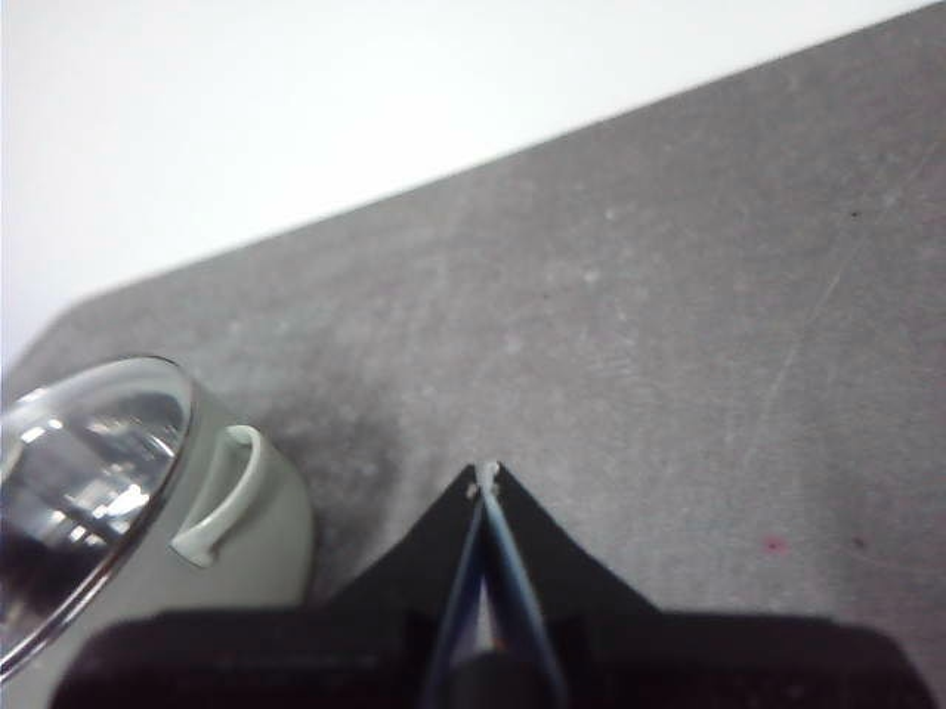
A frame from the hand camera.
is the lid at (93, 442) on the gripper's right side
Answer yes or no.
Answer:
No
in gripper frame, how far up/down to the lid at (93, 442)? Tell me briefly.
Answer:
Move the gripper 14.9 cm down.
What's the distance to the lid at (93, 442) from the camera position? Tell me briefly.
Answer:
45.5 cm from the camera.
